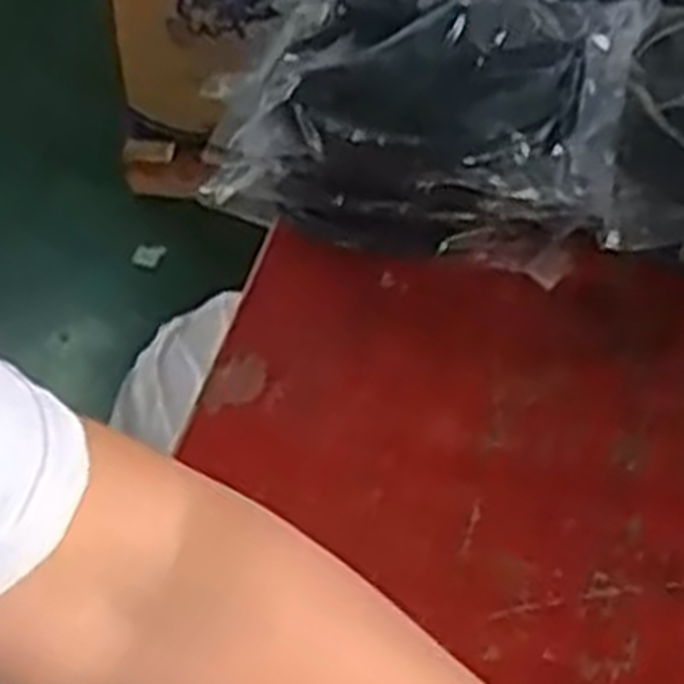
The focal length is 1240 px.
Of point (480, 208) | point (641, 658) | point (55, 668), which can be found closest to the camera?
point (55, 668)

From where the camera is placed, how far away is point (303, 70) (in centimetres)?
94.6

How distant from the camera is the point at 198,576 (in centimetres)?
37.1

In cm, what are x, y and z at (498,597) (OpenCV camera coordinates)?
(9.0, 14.7, 70.5)

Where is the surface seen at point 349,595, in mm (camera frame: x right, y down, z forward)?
(2, 83, 403)

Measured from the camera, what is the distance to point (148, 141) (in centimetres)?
218.4

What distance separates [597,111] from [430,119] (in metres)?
0.12

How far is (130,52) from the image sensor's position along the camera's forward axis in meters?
2.04

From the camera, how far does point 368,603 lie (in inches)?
16.04

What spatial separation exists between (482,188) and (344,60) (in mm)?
155

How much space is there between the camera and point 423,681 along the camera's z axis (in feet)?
1.33

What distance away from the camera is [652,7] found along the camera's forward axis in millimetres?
975

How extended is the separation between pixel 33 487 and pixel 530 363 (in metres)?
0.56

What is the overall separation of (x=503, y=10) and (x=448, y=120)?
14.5 centimetres

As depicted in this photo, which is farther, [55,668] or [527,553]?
[527,553]

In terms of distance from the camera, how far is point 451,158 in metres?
0.89

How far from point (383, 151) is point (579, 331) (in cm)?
19.0

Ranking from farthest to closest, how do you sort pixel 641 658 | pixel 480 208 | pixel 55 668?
1. pixel 480 208
2. pixel 641 658
3. pixel 55 668

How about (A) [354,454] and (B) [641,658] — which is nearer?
(B) [641,658]

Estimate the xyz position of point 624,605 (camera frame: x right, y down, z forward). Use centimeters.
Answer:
(16.2, 15.1, 70.1)

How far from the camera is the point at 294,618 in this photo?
1.266 feet

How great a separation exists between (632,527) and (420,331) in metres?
0.21

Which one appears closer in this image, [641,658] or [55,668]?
[55,668]
